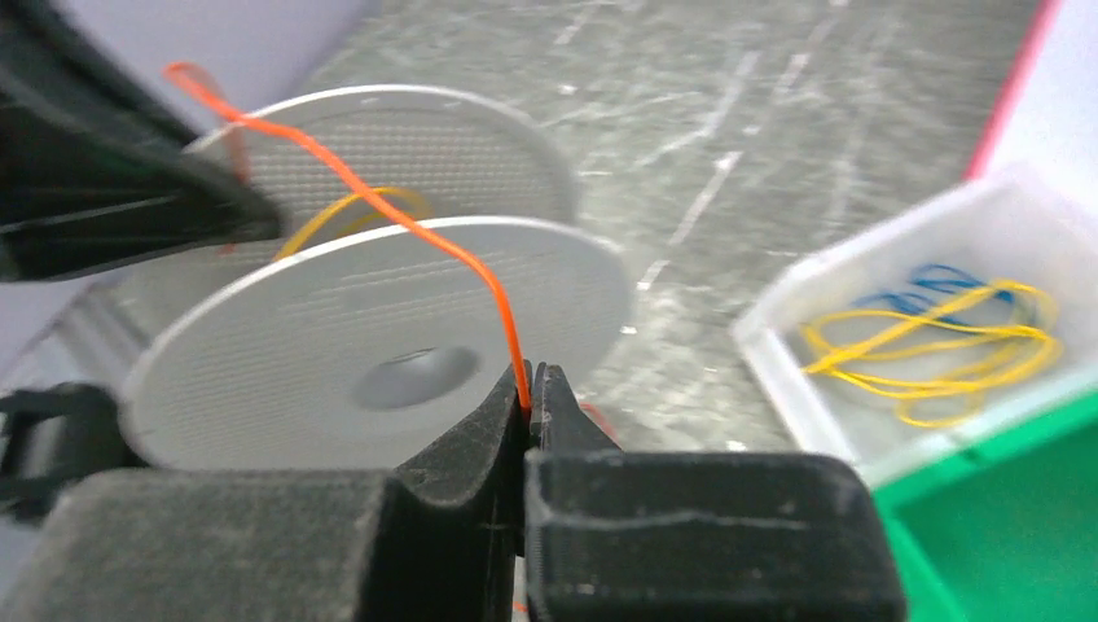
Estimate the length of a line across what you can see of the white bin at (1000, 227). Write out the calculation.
True size ≈ 12.2 cm
Edges: (889, 222), (989, 435)
Size in the image = √((989 - 889)² + (435 - 222)²) = 235 px
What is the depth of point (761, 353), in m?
0.347
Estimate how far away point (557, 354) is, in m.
0.243
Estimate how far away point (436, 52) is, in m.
0.619
